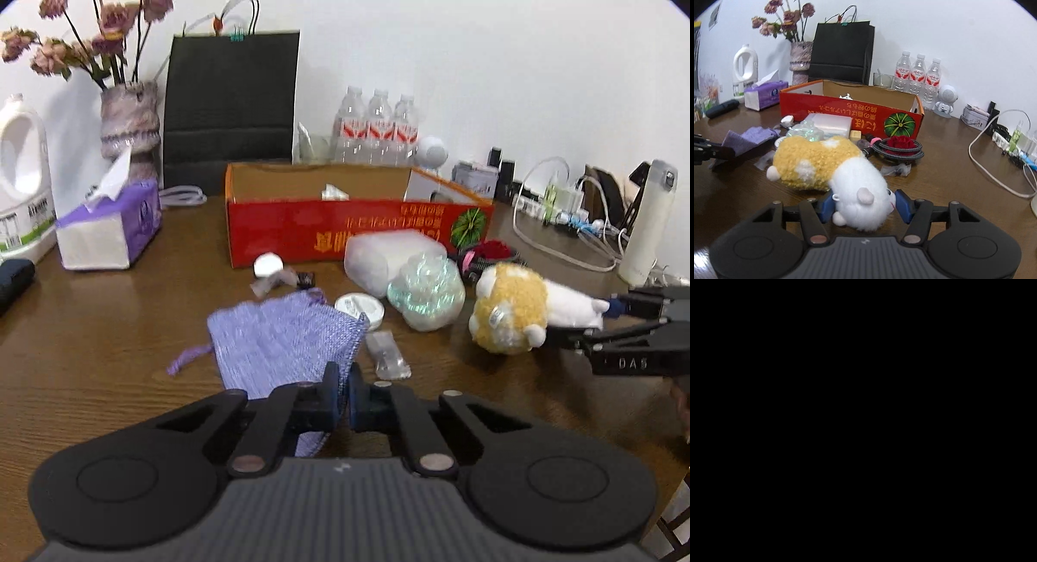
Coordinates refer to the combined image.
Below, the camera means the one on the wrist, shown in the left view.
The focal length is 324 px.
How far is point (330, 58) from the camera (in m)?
0.588
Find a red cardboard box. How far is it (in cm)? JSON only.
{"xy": [302, 229], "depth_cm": 31.9}
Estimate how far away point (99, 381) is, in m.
0.172
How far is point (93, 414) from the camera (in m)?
0.149
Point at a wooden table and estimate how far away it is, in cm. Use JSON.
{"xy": [108, 336], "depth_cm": 21.1}
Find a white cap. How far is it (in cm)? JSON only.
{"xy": [267, 264], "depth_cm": 30.7}
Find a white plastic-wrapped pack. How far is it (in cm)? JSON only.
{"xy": [383, 259], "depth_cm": 28.4}
